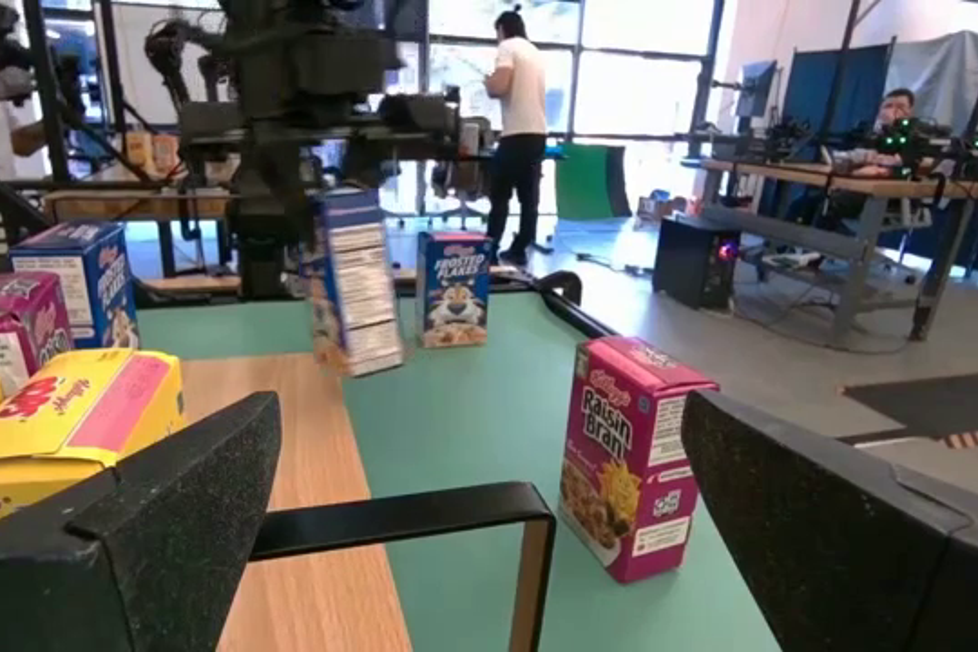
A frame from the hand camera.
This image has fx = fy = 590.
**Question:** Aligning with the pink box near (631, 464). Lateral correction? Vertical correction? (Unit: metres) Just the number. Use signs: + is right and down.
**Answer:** [0.091, 0.124]

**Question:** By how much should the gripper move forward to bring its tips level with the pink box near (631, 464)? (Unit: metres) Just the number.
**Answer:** 0.172

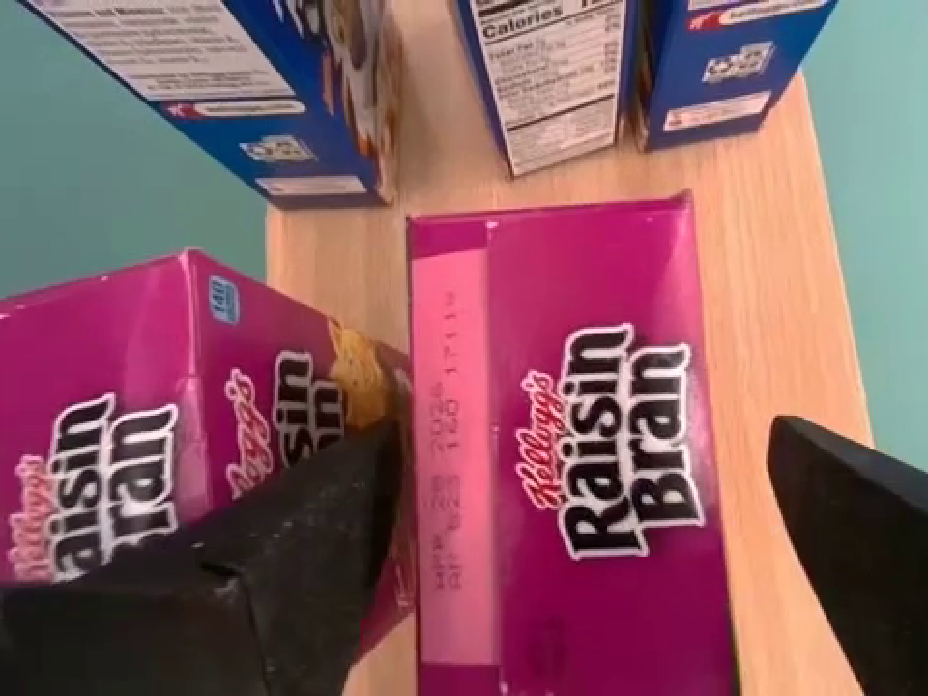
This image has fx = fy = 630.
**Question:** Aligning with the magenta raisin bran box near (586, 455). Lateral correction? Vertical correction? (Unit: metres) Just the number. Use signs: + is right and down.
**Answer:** [-0.005, -0.009]

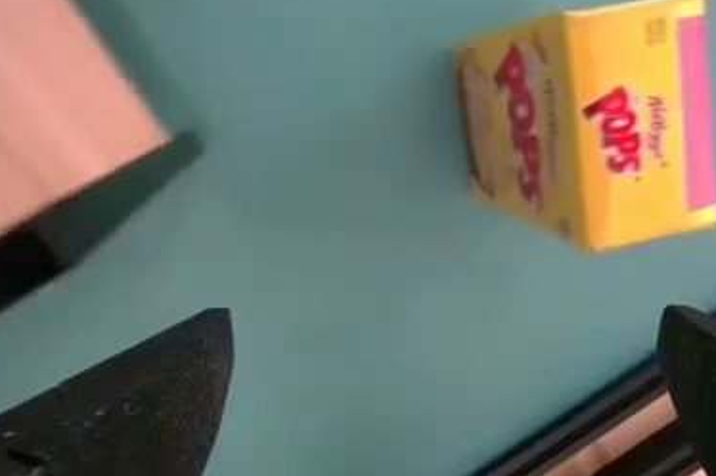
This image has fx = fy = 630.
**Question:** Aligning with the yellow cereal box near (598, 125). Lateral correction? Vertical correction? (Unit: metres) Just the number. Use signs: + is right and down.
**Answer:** [0.044, -0.024]

